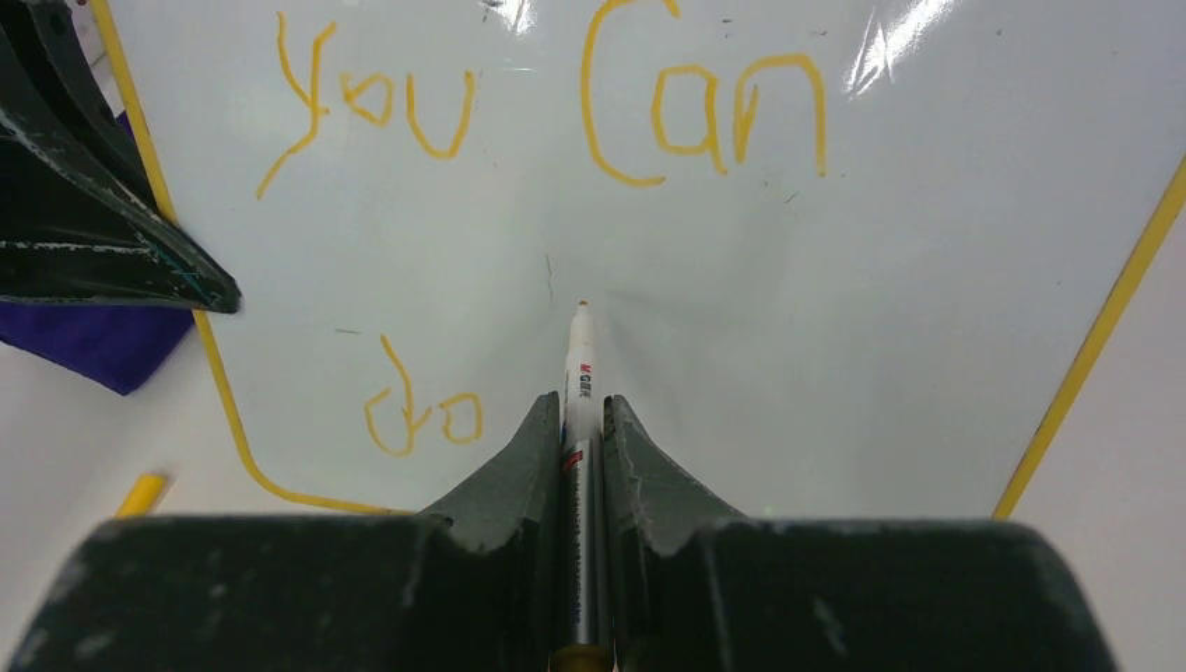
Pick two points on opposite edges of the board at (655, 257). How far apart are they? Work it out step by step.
True size ≈ 33.9 cm
Edge pixels: (216, 257), (1126, 257)
Size in the image = 1126 - 216 = 910 px
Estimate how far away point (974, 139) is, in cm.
18.8
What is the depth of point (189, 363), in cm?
36.3
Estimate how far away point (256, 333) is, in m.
0.27
